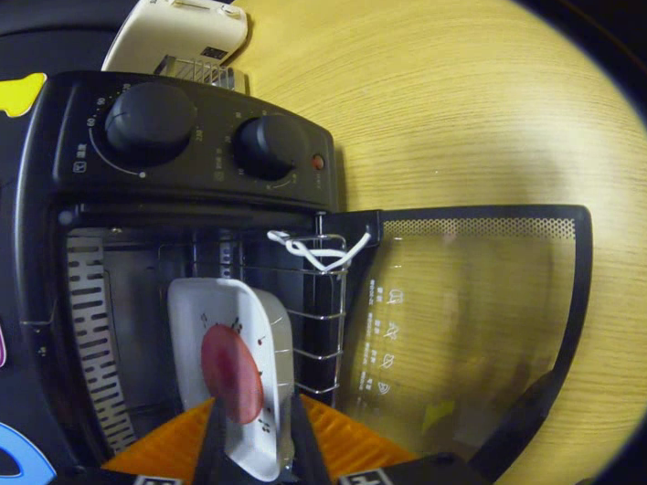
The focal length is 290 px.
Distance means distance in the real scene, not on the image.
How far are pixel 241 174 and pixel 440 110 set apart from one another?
0.14m

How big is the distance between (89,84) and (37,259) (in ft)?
0.30

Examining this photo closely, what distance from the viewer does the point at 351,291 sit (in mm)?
202

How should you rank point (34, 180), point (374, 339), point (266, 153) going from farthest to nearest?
point (374, 339) → point (266, 153) → point (34, 180)

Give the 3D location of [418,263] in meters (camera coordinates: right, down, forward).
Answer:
(0.061, 0.013, 0.178)

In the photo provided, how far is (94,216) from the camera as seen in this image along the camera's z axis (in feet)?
0.29

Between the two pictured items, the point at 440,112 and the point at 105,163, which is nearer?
the point at 105,163

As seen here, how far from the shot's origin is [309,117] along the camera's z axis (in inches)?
9.19

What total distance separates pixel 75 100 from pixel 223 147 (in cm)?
7.7

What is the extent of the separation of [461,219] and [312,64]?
0.21 metres

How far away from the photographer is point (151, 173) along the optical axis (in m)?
0.10

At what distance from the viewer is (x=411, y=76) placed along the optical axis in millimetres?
180

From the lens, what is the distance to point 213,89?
12.6cm

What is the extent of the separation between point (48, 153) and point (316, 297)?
0.16 m

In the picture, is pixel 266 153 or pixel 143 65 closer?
pixel 266 153

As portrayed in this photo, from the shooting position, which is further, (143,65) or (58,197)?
(143,65)

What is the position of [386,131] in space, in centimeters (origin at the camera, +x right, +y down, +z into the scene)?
(4.9, -9.1, 19.4)

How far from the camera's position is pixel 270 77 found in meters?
0.26

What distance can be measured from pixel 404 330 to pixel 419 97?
0.18 m

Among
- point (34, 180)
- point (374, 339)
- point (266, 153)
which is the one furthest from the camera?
point (374, 339)

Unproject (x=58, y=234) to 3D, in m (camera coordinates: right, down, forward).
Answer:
(-0.102, -0.008, 0.081)

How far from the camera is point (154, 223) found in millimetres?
109

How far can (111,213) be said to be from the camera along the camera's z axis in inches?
3.69
